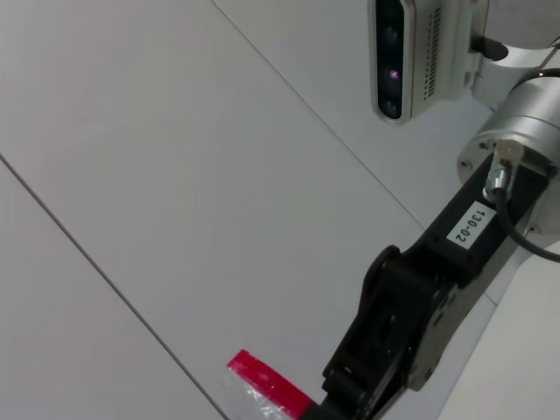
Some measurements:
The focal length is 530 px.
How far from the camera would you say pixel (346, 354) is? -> ~0.242 metres.
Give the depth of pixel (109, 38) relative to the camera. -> ~0.595 metres.
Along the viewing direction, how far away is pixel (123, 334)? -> ~0.457 metres.
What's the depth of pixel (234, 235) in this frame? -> ~0.552 metres.
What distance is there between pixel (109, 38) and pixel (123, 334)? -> ~0.331 metres.
